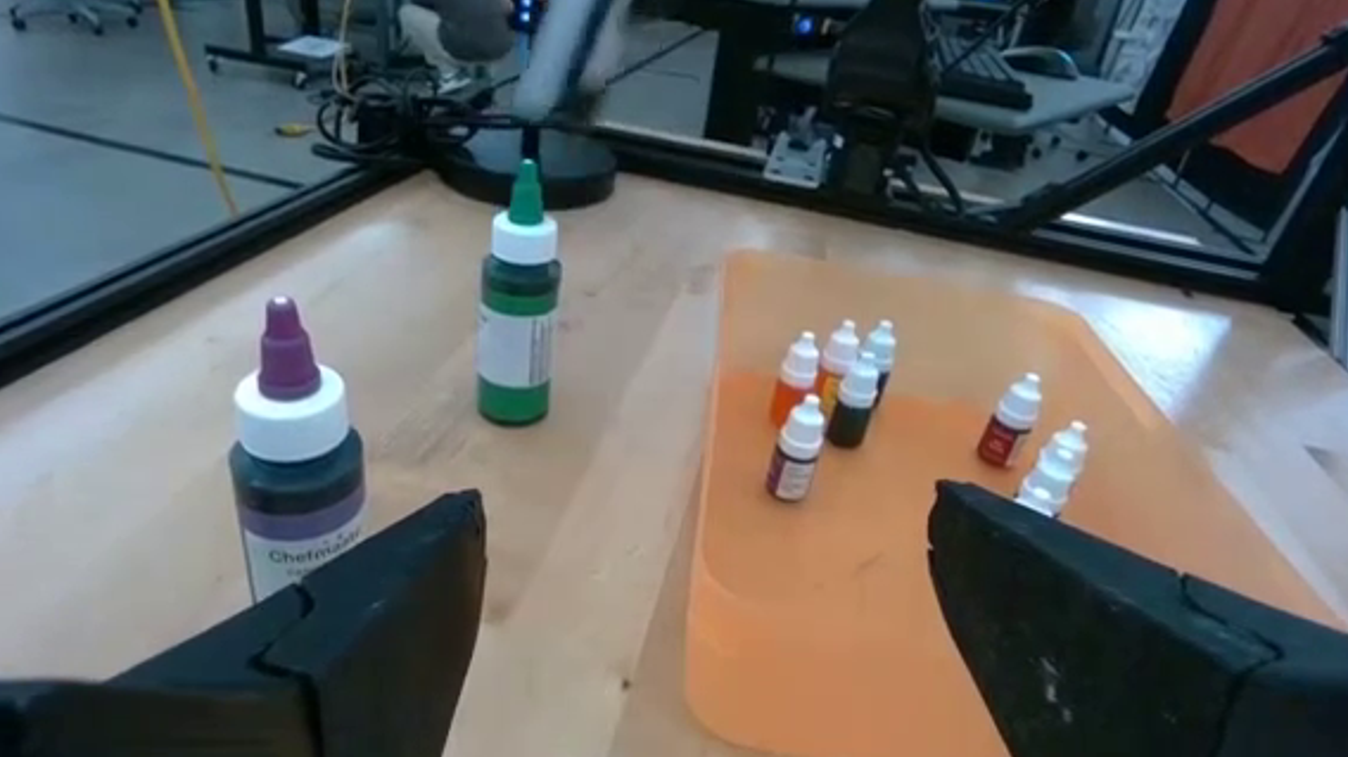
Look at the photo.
The green bottle at pixel <520, 269> measures 32 mm across.
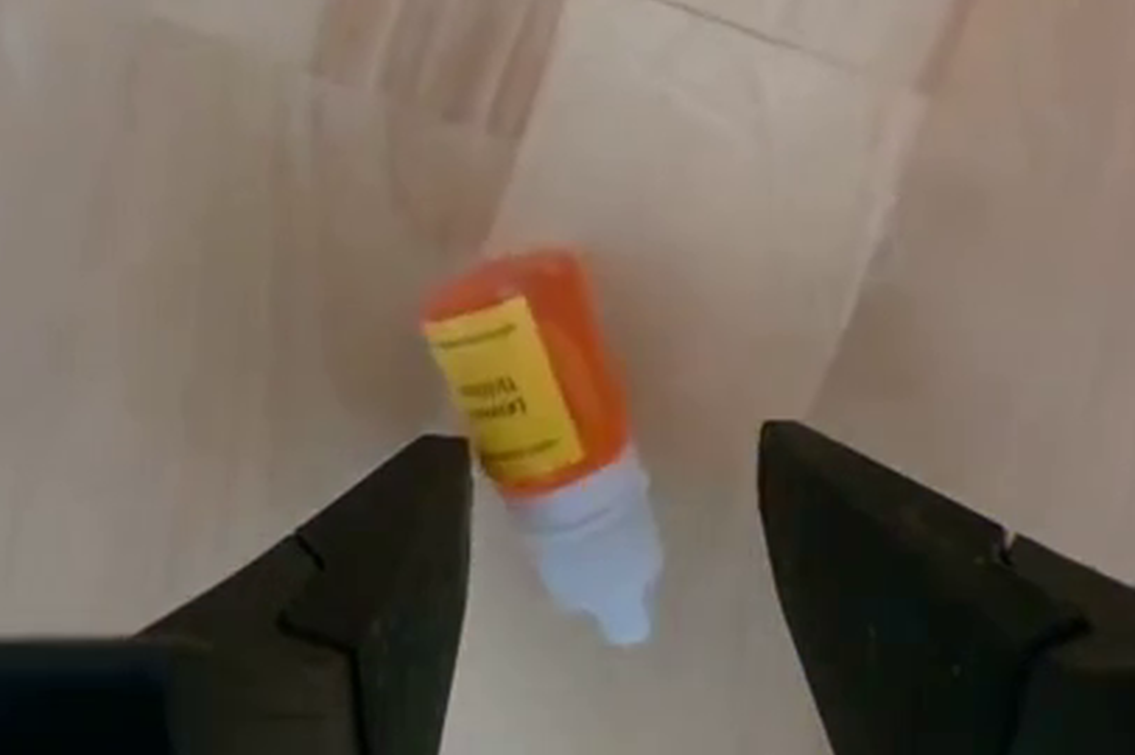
The small bottle at pixel <510, 314> measures 17 mm across.
